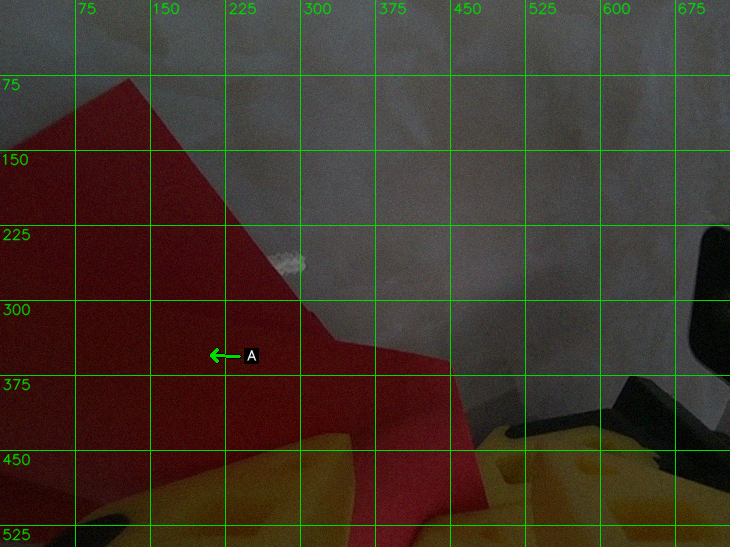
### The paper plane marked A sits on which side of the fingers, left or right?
Left

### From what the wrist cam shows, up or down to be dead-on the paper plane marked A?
Up

